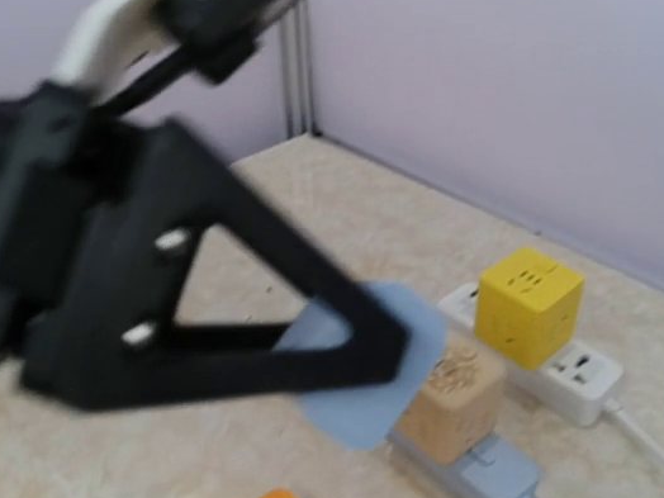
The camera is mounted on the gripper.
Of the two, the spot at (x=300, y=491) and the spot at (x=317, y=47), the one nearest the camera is the spot at (x=300, y=491).
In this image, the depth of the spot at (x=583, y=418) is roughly 454 millimetres.
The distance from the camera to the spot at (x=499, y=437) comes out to 421 millimetres.
